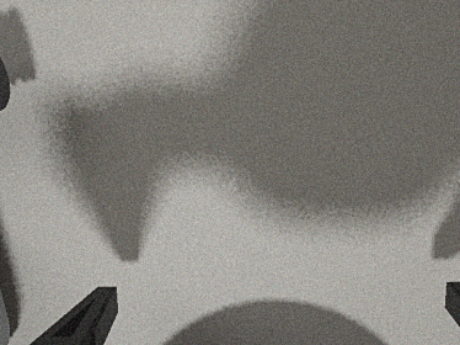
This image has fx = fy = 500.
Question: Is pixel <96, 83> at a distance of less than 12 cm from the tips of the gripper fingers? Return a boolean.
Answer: True

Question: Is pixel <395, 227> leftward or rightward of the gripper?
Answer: Right.

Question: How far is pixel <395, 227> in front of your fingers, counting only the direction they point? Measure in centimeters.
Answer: 2 cm.

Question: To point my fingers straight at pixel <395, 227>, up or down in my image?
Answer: Up.

